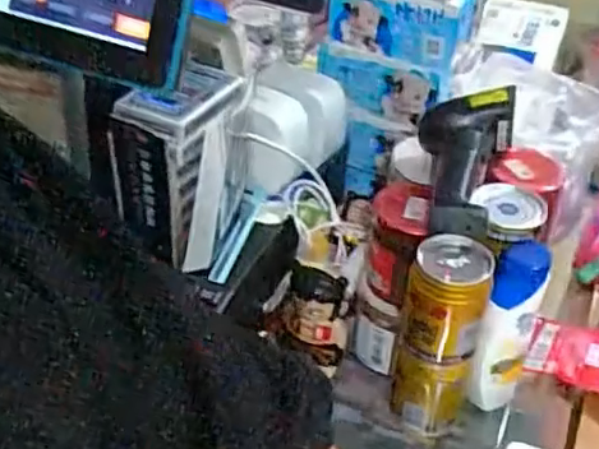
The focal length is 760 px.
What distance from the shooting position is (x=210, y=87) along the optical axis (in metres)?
0.603

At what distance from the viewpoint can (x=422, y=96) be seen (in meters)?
0.777

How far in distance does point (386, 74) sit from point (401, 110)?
4.0 cm

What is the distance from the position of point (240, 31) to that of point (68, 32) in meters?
0.252

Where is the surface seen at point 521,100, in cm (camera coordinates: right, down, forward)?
(26.4, -14.8, 88.6)

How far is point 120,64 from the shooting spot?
0.500m

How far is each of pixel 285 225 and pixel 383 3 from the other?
9.47 inches

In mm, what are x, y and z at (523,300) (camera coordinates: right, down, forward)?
(177, 60, 593)

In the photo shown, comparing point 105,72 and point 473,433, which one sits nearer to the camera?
point 105,72

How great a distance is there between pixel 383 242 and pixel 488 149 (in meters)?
0.133

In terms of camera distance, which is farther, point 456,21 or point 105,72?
point 456,21

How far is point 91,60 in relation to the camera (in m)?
0.505

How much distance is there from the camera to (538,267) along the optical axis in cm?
59.8

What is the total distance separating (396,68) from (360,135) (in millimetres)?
96

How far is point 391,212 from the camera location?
0.630m

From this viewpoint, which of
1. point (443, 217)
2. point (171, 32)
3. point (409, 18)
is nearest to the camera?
point (171, 32)

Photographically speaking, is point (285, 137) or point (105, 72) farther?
point (285, 137)

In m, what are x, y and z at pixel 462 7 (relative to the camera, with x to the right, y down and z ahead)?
(0.158, -0.211, 0.724)

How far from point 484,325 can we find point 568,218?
0.276 metres

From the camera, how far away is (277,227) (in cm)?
70.8

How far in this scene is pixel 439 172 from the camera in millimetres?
665

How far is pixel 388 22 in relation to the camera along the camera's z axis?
0.753 metres

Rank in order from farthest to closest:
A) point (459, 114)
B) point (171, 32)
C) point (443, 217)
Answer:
point (459, 114) → point (443, 217) → point (171, 32)
